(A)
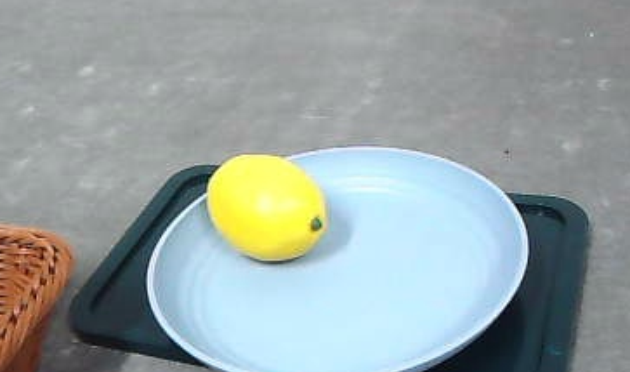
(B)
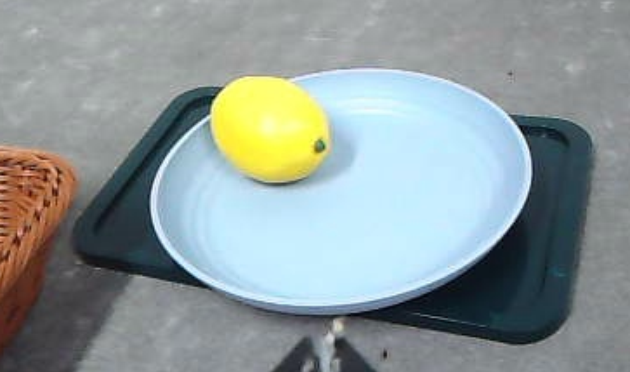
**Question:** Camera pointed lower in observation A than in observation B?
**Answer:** No

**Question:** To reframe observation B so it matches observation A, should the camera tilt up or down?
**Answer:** Up

